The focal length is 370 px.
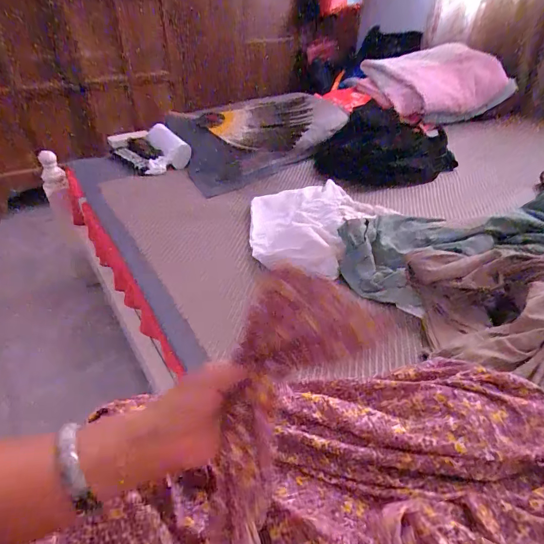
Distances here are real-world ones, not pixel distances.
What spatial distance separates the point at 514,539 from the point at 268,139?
0.91 metres

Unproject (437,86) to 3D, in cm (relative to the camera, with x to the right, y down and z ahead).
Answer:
(54.8, -61.4, 122.7)

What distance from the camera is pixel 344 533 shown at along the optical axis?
14.34 inches

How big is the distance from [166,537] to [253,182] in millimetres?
856

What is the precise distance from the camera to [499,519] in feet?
1.22

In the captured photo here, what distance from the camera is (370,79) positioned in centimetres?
128.3

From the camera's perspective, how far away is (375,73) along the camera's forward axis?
129.4cm

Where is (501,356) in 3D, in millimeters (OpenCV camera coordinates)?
(284, 105, 460)

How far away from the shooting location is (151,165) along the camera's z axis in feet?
3.33

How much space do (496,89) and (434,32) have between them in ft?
1.27

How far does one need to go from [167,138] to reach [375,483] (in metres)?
0.90

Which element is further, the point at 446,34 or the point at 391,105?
the point at 446,34

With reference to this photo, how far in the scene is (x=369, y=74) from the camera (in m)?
1.28

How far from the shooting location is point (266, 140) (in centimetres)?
97.8

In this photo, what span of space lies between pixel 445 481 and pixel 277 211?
61.5cm

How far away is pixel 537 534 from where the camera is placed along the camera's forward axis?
1.212 ft

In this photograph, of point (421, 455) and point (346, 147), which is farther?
point (346, 147)

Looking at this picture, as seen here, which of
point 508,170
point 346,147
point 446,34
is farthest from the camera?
point 446,34

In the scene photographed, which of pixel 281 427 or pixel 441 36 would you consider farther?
pixel 441 36

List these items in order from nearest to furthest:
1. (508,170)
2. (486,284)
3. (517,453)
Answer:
(517,453), (486,284), (508,170)

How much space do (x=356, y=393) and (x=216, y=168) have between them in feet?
2.41

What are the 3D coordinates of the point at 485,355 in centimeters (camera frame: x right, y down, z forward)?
(26.5, 10.3, 46.2)

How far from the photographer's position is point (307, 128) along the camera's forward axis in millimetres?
1002
